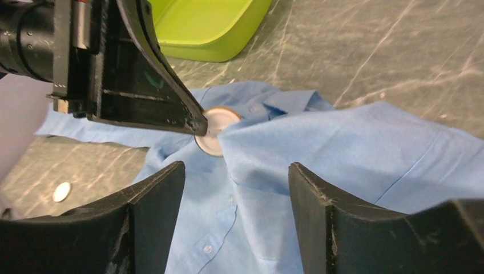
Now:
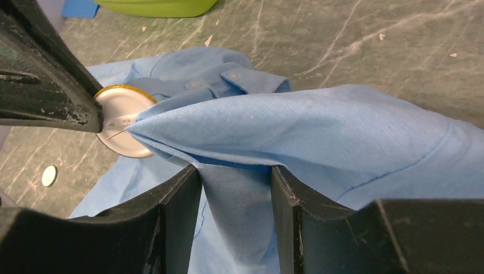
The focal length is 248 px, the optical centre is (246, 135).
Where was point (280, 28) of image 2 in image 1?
[295, 80]
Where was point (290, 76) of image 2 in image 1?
hidden
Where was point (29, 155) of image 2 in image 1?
[45, 170]
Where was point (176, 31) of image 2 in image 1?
[201, 72]
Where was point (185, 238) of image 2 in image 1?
on the gripper
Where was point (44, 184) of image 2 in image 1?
[56, 199]
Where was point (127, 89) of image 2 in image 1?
moved
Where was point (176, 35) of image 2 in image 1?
[201, 75]
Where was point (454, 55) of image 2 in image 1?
[444, 116]
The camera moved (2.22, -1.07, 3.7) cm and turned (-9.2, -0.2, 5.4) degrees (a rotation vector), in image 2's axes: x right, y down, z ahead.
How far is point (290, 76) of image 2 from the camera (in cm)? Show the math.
Same point in image 1: hidden, so can't triangulate
Estimated depth ≈ 33.8 cm
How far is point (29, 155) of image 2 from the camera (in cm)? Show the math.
Same point in image 1: (45, 170)
Lens distortion: small
Corrected for the turn = (45, 170) rotated by (9.2, 0.2, -5.4) degrees = (52, 148)
Shift in x = 52 − 29 = 23 px
Pixels from centre = 52 − 246 = -194 px
Depth = (focal length × move right − pixels from centre × move ahead) ÷ shift = (248 × 2.22 − (-194) × 3.7) ÷ 23 = (550.56 − (-717.8)) ÷ 23 = 1268.36 ÷ 23 = 55.1 cm
